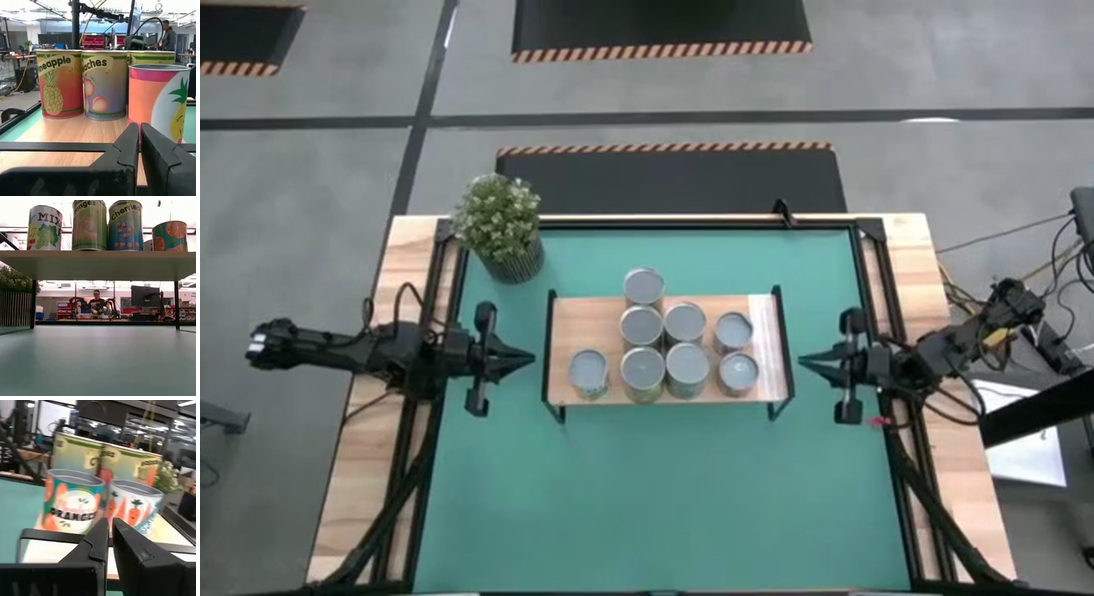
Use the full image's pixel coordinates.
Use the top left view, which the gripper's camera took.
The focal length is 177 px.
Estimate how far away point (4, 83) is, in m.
4.46
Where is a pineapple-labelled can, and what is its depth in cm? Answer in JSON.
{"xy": [157, 100], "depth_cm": 16.7}
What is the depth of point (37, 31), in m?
4.98
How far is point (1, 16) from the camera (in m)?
4.58
